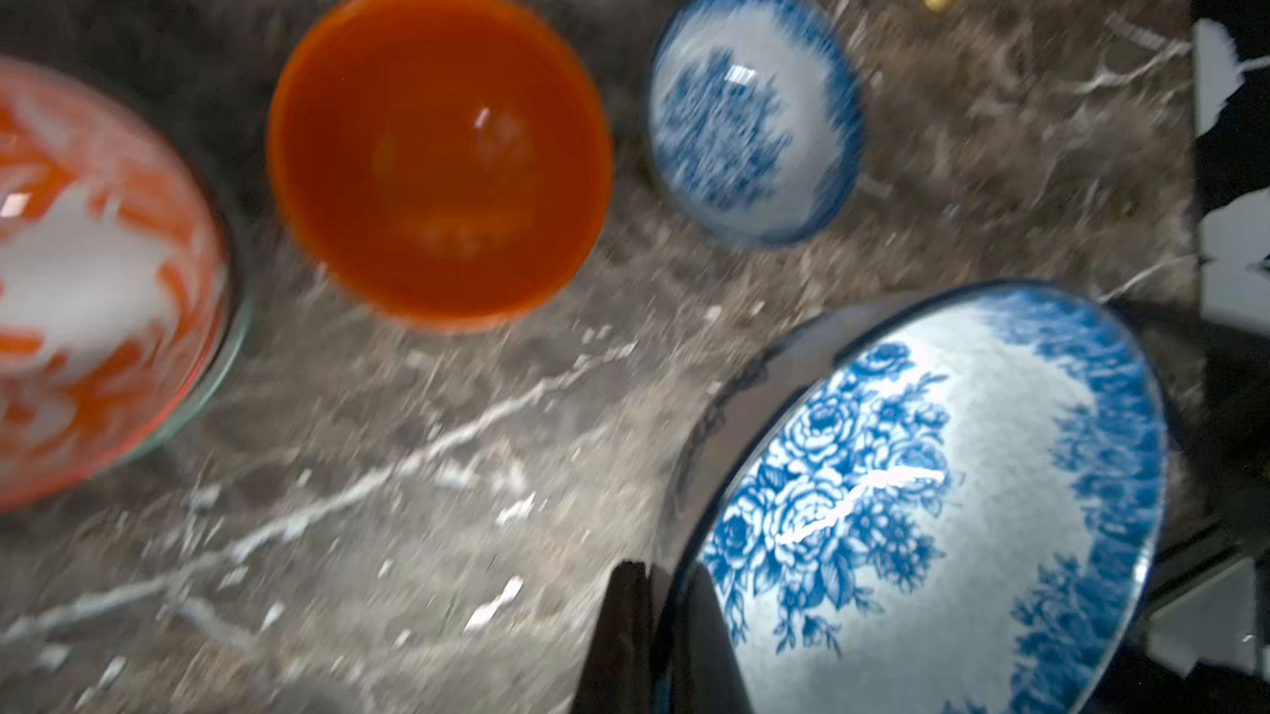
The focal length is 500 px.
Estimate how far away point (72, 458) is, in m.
0.144
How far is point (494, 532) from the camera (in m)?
0.249
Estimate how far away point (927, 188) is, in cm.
34.0
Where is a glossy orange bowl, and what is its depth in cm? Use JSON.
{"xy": [439, 139], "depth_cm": 21.7}
